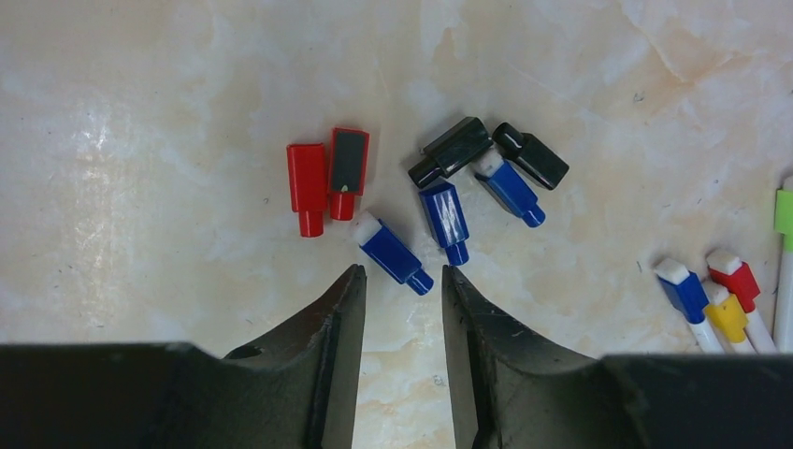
finger-to-blue cap at x=439, y=196 gap (mm):
34
